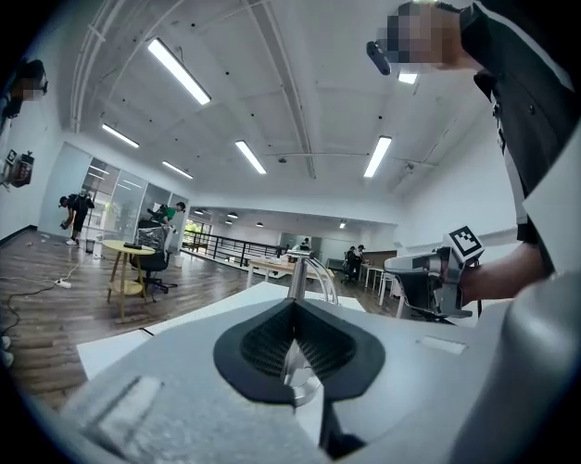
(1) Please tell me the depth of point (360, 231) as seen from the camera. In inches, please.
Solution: The camera is 197.6 inches from point (360, 231).
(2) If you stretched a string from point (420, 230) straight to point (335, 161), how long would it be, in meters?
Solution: Straight line: 2.767 meters.
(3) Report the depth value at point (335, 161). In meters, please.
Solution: Looks like 3.383 meters.
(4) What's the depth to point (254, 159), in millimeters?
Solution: Roughly 2833 millimeters from the viewpoint.
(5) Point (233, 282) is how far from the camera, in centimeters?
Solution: Roughly 308.4 centimeters.
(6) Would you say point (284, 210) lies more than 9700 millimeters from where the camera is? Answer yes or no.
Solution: no
